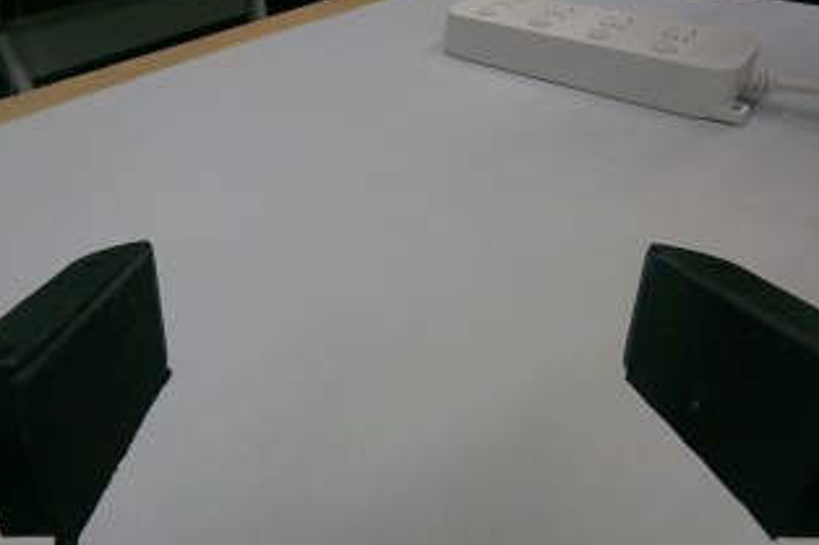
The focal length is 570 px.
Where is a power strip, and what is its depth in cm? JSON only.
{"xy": [671, 66], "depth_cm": 34.1}
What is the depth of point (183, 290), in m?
0.26
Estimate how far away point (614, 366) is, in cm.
21.4
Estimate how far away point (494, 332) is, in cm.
23.1
